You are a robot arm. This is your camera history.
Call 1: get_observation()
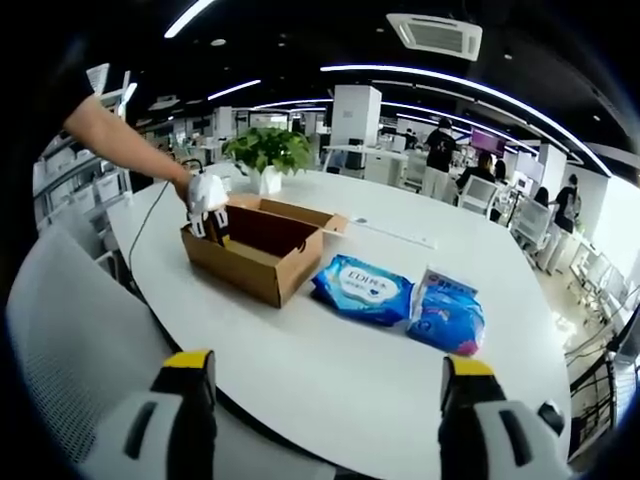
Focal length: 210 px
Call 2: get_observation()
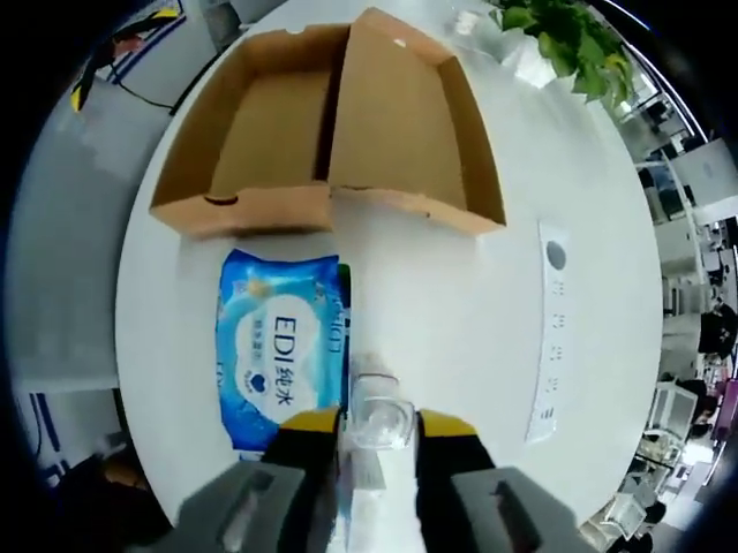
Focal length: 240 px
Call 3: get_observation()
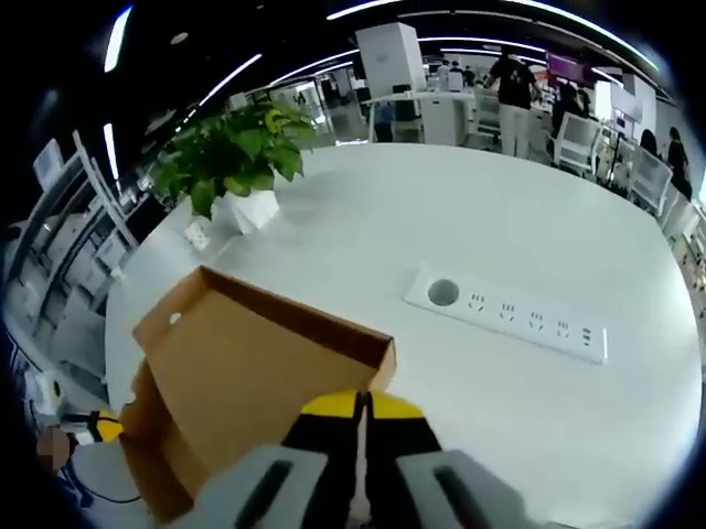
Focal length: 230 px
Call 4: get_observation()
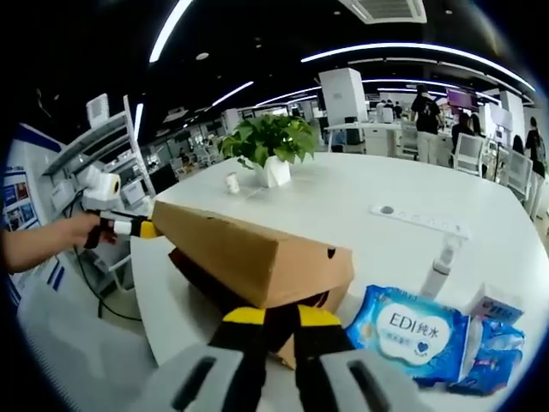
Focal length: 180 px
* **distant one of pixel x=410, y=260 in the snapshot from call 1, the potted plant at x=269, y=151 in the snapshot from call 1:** the potted plant at x=269, y=151 in the snapshot from call 1
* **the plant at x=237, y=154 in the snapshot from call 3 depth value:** 34.2 centimetres
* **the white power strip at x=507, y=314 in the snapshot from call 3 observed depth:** 24.3 centimetres
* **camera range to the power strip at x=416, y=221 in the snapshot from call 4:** 35.8 centimetres
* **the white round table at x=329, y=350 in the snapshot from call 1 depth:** 29.0 centimetres
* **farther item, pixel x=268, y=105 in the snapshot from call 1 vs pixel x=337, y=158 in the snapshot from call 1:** pixel x=268, y=105 in the snapshot from call 1
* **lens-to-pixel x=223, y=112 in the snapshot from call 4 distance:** 587.5 centimetres
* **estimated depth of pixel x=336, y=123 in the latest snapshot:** 485.9 centimetres
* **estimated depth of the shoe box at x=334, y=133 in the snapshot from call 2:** 13.7 centimetres
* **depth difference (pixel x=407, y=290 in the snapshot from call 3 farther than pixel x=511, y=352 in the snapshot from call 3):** 8.7 centimetres
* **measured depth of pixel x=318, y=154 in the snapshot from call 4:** 110.3 centimetres
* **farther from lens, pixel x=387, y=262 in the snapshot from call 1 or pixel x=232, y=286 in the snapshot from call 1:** pixel x=387, y=262 in the snapshot from call 1
